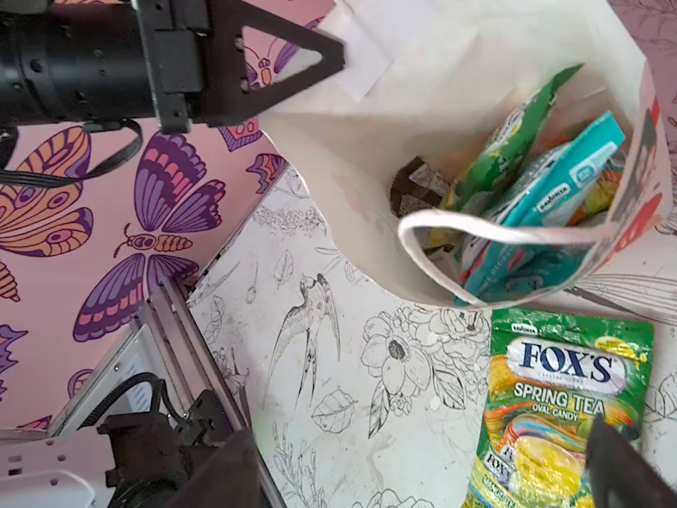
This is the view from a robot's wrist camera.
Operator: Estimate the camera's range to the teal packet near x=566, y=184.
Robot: Depth: 9.4 in.
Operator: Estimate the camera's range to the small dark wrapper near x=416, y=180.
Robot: Depth: 15.7 in.
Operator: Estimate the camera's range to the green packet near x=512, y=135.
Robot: Depth: 11.4 in.
